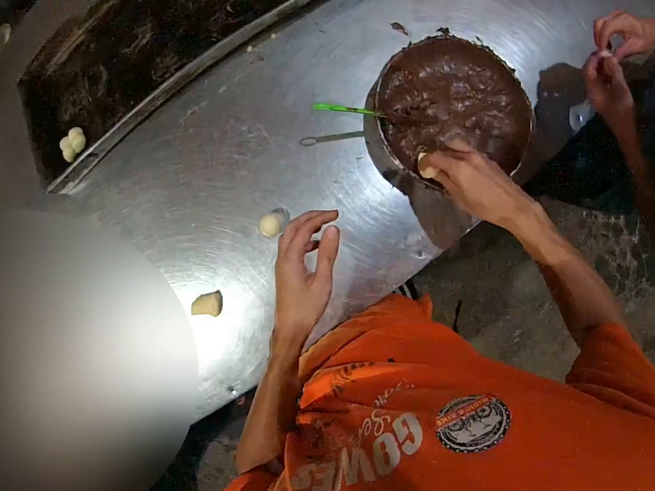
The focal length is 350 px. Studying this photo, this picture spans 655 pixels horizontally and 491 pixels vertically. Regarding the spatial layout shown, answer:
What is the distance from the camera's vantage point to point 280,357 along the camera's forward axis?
1.217ft

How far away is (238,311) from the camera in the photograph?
0.557 m

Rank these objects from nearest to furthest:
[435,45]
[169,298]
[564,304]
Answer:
[564,304] → [435,45] → [169,298]

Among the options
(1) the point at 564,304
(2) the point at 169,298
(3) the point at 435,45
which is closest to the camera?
(1) the point at 564,304

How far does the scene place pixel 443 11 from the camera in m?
0.500

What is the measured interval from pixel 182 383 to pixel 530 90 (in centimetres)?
83.0

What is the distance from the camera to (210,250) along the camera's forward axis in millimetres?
559

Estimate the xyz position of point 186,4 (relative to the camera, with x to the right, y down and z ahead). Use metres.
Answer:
(-0.275, -0.467, 0.520)

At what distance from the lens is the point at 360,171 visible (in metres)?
0.527

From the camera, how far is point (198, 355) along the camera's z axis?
57.5 centimetres

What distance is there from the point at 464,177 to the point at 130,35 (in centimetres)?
67.0

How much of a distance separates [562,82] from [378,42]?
0.353m

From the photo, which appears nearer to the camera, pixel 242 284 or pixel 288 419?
pixel 288 419

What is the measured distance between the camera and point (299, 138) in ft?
1.728

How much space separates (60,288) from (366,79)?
73.6 cm

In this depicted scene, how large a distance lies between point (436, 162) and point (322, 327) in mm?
316

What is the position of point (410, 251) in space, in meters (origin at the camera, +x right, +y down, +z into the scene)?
(0.130, 0.010, 0.538)

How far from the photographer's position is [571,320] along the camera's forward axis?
0.339 meters

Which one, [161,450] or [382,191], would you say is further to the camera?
[161,450]

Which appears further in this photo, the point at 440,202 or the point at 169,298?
the point at 169,298

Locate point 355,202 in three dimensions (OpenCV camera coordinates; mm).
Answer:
(43, -66, 532)

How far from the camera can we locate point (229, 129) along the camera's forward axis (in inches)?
21.10

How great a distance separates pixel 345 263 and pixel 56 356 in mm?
711
